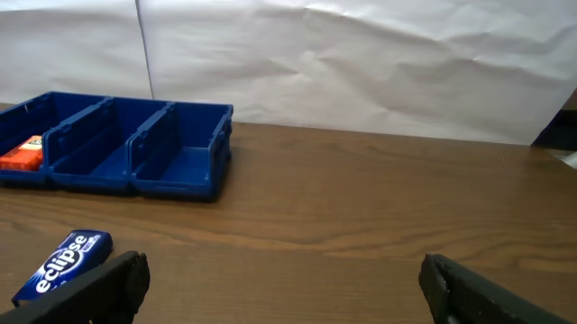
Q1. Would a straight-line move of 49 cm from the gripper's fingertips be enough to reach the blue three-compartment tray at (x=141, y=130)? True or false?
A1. true

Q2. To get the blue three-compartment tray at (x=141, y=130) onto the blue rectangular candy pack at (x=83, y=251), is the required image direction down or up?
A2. down

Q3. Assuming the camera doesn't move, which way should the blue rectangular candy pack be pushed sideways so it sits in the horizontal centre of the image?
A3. right

